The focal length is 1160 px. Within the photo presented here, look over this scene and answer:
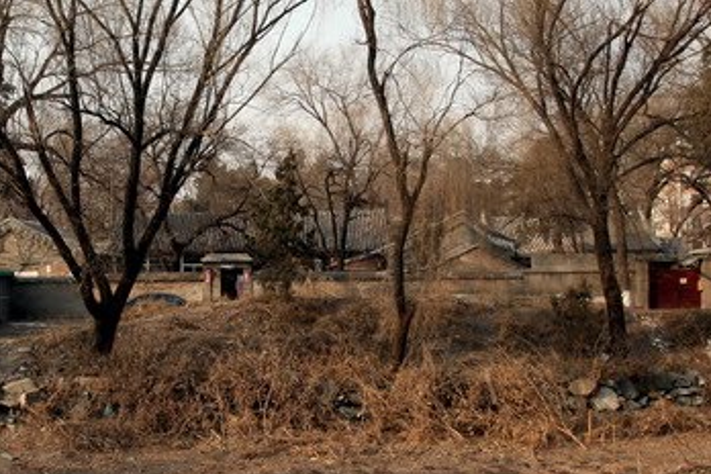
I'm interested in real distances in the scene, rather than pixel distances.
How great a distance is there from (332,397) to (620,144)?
504 inches

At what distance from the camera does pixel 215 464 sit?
62.1 ft

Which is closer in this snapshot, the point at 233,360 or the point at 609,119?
the point at 233,360

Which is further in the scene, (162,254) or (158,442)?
(162,254)

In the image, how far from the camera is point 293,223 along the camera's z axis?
35.6m

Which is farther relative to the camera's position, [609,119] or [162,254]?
[162,254]

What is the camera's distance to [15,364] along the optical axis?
2464 centimetres

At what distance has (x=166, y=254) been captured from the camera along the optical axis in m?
50.5

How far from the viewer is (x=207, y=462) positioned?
19.1 meters

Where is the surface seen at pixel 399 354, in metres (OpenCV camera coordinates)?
(0.87, 2.39, 23.73)

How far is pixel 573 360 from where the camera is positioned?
23.7m

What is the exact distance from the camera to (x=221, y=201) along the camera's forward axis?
5753cm

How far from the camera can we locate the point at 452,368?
22155 mm

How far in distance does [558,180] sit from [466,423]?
969 inches

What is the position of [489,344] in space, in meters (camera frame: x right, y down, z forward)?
(2.89, 2.35, 25.63)

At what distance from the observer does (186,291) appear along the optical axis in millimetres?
39207

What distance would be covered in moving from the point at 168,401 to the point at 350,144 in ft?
102

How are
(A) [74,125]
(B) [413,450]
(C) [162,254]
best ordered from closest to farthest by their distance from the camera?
(B) [413,450] → (A) [74,125] → (C) [162,254]

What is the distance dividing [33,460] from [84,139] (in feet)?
31.4

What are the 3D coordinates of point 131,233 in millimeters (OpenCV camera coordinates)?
(-5090, -71, 26153)

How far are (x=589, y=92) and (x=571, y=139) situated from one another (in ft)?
4.68

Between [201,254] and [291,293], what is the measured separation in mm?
23256

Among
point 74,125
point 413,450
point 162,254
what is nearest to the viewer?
point 413,450
